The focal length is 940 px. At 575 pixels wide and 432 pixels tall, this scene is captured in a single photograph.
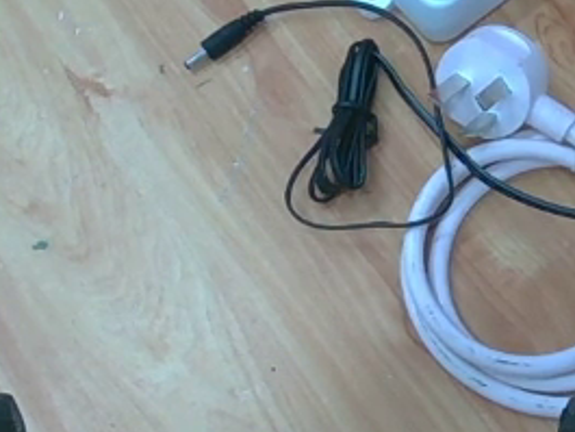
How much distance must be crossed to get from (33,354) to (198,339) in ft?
0.20

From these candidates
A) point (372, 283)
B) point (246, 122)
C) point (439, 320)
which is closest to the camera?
point (439, 320)

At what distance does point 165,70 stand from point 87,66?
1.28 inches

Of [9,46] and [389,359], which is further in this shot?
[9,46]

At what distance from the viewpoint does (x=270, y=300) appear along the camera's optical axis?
0.34 meters

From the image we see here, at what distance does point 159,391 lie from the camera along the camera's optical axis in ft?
1.08

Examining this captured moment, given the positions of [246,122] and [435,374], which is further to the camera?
[246,122]

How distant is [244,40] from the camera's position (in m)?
0.37

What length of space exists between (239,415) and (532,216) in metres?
0.12

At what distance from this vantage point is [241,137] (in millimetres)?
359

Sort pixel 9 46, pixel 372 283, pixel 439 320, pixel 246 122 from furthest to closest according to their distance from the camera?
1. pixel 9 46
2. pixel 246 122
3. pixel 372 283
4. pixel 439 320

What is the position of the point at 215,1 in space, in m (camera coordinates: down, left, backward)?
(-0.085, 0.028, -0.382)

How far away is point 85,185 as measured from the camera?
36.3 cm

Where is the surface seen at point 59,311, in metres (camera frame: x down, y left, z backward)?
(0.036, 0.084, -0.347)

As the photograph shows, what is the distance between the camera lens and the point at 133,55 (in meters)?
0.38

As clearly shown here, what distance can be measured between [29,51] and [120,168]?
68mm

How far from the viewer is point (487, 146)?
0.33m

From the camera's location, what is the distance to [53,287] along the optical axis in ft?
1.15

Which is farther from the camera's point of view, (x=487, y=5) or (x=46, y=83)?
(x=46, y=83)

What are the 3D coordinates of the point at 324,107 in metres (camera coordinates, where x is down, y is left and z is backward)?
(-0.040, -0.014, -0.358)

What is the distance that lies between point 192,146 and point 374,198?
7.4 cm

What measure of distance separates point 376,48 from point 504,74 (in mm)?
54

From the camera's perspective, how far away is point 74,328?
34.3 centimetres
